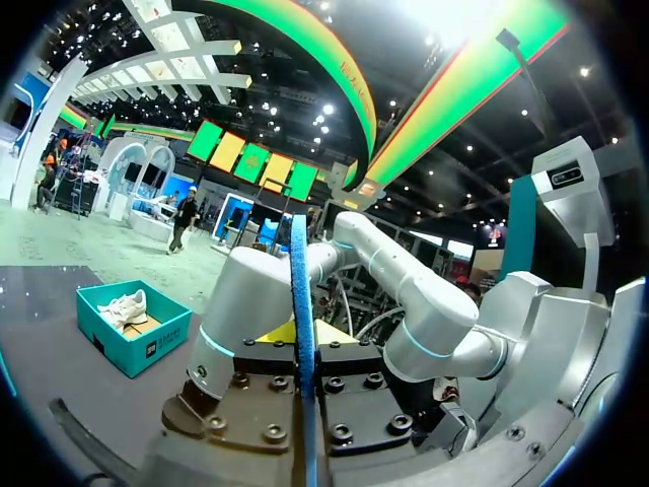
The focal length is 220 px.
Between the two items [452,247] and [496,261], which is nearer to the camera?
[496,261]

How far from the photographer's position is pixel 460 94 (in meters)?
2.548

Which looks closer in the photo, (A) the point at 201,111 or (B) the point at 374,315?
(B) the point at 374,315

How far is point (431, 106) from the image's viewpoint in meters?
3.197

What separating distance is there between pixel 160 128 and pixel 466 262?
1236.0cm

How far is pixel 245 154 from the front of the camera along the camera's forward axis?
260.33 inches

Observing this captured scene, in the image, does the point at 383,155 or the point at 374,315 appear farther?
the point at 383,155

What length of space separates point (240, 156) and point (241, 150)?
0.726 ft

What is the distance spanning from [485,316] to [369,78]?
508.2 cm

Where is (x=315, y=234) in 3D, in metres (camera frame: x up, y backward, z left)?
(0.087, -2.381, 0.014)

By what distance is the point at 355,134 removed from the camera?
497.2 cm

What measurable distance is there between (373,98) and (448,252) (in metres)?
4.015

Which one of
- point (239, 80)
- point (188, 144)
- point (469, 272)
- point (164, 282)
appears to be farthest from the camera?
point (188, 144)

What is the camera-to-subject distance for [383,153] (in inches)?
207.82

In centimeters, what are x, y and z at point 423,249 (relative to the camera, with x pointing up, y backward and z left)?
(-7.9, -244.6, -132.2)

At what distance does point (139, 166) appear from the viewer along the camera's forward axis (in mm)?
4191

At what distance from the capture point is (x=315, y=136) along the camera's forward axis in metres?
6.220

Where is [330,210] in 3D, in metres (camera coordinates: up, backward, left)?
(0.360, -2.385, -0.145)

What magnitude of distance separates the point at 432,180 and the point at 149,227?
8396 millimetres

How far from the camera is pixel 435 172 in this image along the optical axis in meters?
5.585

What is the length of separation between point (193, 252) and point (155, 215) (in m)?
1.597

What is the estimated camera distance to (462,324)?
262mm

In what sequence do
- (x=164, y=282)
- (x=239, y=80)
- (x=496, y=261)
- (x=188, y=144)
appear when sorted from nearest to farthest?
(x=164, y=282) → (x=239, y=80) → (x=496, y=261) → (x=188, y=144)
